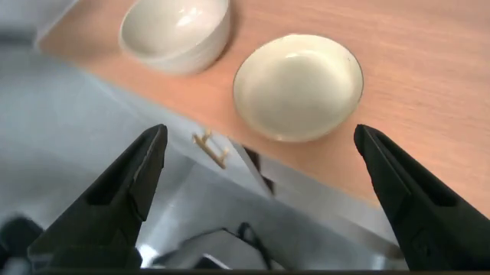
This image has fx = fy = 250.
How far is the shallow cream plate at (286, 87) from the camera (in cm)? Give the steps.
Real span ≈ 14.8 cm
Edges: (233, 87), (362, 87)
Apparent span = 362 − 233 = 129 px
Depth = focal length × real span ÷ apparent span = 250 × 14.8 ÷ 129 = 28.7 cm
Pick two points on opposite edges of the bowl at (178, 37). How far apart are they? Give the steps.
Real span ≈ 14.6 cm
Edges: (119, 37), (228, 37)
Apparent span = 228 − 119 = 109 px
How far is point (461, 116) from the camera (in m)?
0.248
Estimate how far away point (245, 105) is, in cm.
30.3
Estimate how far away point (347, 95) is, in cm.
28.4
